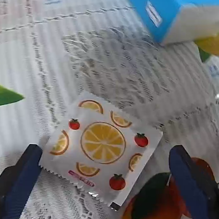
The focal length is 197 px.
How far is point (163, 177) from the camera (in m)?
0.127
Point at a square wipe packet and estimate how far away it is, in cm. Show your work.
Pixel: (103, 151)
Edge pixels: (60, 124), (141, 172)
Size in the image = sqrt((141 - 60)^2 + (172 - 124)^2) = 94 px
Real size: about 6.4 cm
Depth = focal length * real size / size in the image = 197 * 6.4 / 94 = 13.4 cm
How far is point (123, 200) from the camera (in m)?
0.117
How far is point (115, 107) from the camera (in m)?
0.140
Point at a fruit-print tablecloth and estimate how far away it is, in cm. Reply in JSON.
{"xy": [52, 33], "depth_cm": 15.9}
